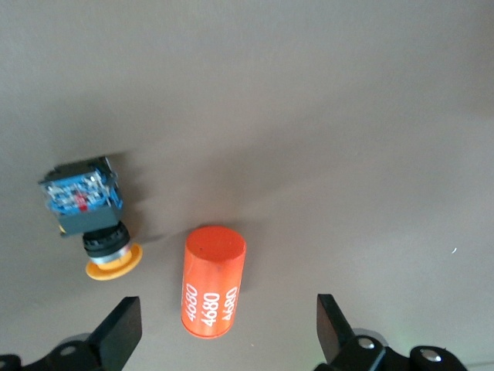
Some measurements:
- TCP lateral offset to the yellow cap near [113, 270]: left 8 cm
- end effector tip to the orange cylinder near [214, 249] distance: 6 cm
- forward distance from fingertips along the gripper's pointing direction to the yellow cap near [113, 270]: 4 cm
